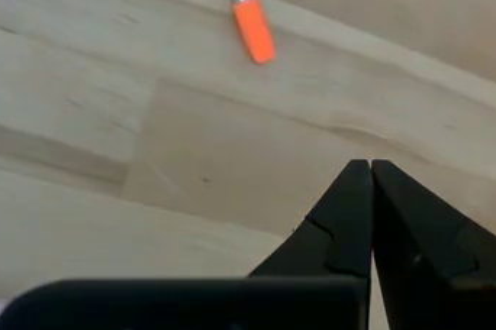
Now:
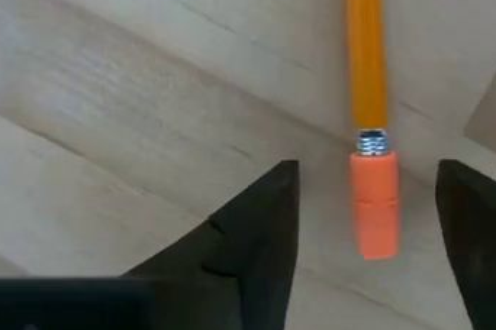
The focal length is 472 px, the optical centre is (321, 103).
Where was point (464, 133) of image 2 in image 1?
out of view
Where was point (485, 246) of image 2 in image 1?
on the gripper
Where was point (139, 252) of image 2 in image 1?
[68, 93]
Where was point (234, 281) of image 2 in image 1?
on the gripper
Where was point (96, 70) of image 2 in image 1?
out of view
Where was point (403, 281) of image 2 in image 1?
[244, 84]
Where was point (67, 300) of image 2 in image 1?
on the gripper
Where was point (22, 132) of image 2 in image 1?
out of view
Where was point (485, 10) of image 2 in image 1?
out of view
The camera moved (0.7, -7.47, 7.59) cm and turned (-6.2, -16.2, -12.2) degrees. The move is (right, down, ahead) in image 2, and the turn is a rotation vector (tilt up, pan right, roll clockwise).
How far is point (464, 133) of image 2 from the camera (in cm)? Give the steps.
Match in image 1: out of view, so can't triangulate
Depth ≈ 11.4 cm
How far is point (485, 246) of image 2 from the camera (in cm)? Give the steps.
Match in image 1: it moves with the camera, so can't triangulate
Depth ≈ 7.7 cm
